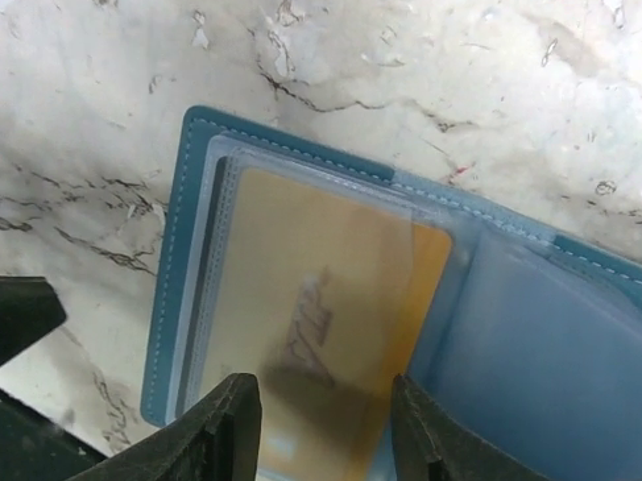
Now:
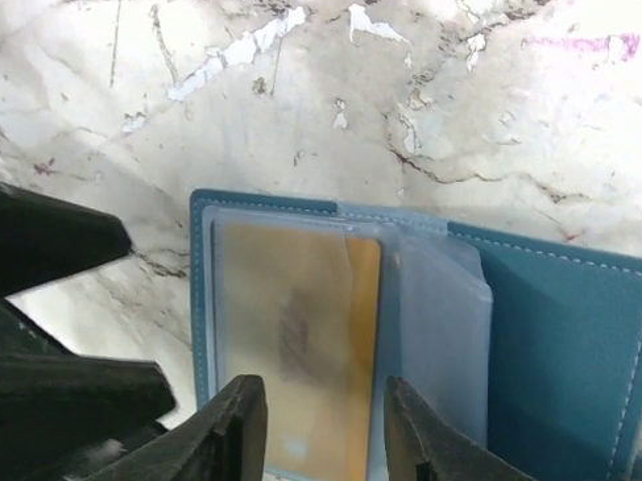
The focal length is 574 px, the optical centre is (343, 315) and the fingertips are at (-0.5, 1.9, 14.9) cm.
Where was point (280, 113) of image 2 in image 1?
[128, 30]
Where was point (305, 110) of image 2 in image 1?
[157, 25]
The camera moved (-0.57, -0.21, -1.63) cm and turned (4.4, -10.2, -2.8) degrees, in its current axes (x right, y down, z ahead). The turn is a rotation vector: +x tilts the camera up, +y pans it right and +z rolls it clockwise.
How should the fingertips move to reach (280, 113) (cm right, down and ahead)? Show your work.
Same point in image 1: (128, 30)
Lens distortion: small
Without the rotation = (128, 30) rotated by (-4.4, 10.2, 2.8) degrees = (255, 88)
Shift in x = 255 - 280 = -25 px
Pixels from centre = 255 - 343 = -88 px
Depth = (focal length * move right - pixels from centre * move ahead) / shift = (574 * (-0.57) - (-88) * (-1.63)) / (-25) = (-327.18 - 143.44) / (-25) = -470.62 / (-25) = 18.8 cm
Right of the camera = (x - centre x) * depth / focal length = (280 - 343) * 18.8 / 574 = -2.1 cm
Down from the camera = (y - centre y) * depth / focal length = (113 - 315) * 18.8 / 574 = -6.6 cm
From the fingertips = (right, down, depth) - fingertips = (-2.1, -6.6, 18.8) - (-0.5, 1.9, 14.9) = (-1.6, -8.5, 3.9) cm
Between the fingers? no
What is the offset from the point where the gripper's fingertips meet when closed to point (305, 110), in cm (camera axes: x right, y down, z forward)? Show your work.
Same point in image 1: (157, 25)
Lens distortion: small
Without the rotation = (157, 25) rotated by (-4.4, 10.2, 2.8) degrees = (281, 82)
Shift in y = 82 - 110 = -28 px
Pixels from centre = 82 - 315 = -233 px
Depth = (focal length * move down - pixels from centre * move ahead) / shift = (574 * (-0.21) - (-233) * (-1.63)) / (-28) = (-120.54 - 379.79) / (-28) = -500.33 / (-28) = 17.9 cm
Right of the camera = (x - centre x) * depth / focal length = (305 - 343) * 17.9 / 574 = -1.2 cm
Down from the camera = (y - centre y) * depth / focal length = (110 - 315) * 17.9 / 574 = -6.4 cm
From the fingertips = (right, down, depth) - fingertips = (-1.2, -6.4, 17.9) - (-0.5, 1.9, 14.9) = (-0.7, -8.3, 3.0) cm
Between the fingers? no
